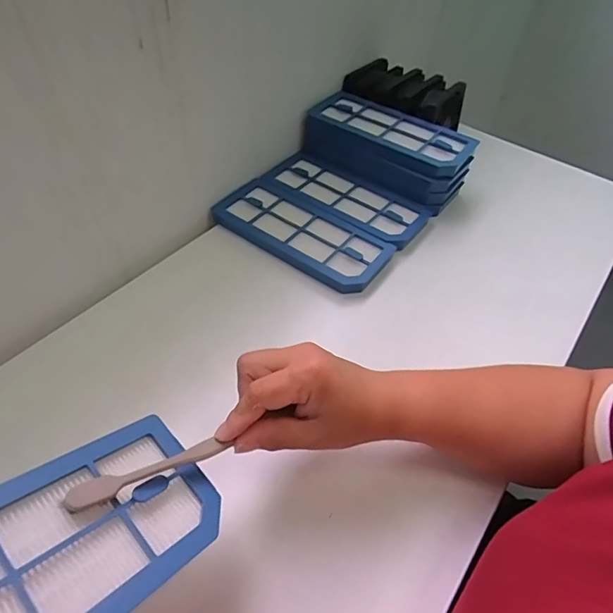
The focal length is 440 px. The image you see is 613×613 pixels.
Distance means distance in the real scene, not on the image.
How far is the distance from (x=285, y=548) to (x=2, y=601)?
17.4 cm

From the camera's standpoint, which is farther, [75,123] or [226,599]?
[75,123]

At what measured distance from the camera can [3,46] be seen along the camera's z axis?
0.289 meters

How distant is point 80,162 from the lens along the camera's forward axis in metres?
0.367

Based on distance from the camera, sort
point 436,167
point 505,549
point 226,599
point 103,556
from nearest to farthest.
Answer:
1. point 103,556
2. point 505,549
3. point 226,599
4. point 436,167

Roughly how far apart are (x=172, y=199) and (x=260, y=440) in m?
0.294

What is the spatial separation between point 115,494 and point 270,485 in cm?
12.7

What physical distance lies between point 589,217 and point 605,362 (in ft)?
4.874

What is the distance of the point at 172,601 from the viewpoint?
0.921 feet

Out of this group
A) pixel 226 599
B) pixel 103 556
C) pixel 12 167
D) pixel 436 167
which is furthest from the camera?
pixel 436 167

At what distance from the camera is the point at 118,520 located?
234mm

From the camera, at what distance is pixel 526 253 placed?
0.760 metres

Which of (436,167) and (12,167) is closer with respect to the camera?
(12,167)

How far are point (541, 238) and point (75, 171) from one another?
69.3 centimetres

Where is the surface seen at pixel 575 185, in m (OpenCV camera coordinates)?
(0.404, -0.182, 0.659)

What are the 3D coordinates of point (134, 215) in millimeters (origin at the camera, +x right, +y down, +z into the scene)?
(-169, -89, 431)

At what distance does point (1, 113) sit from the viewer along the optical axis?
12.11 inches

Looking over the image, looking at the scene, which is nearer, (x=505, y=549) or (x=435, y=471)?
(x=505, y=549)

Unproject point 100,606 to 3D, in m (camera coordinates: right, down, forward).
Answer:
(-0.095, 0.138, 0.202)

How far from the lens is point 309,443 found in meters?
0.281

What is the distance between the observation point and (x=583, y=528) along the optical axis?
8.63 inches

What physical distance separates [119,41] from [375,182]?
0.336 m

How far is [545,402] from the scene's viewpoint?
31.7 centimetres
